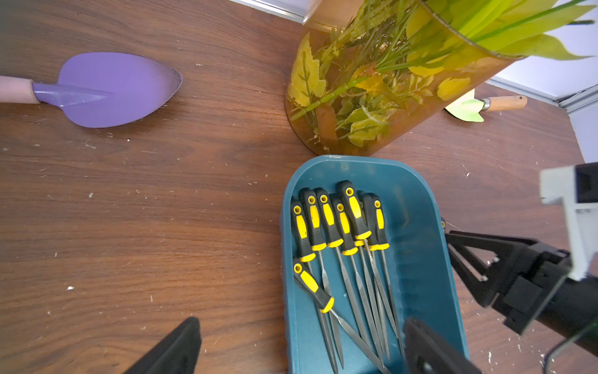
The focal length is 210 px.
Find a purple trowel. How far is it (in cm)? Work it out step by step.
Location: (111, 87)
Opposite edges: (91, 52), (91, 127)
Apparent span = 127 - 52 = 75 px
True span ≈ 7.4 cm
Depth = focal length · true span / apparent span = 210 · 7.4 / 75 = 20.7 cm
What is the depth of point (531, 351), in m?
0.323
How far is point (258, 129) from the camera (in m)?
0.253
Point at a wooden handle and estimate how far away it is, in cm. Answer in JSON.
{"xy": [503, 103], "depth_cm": 40.6}
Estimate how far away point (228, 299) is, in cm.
20.0
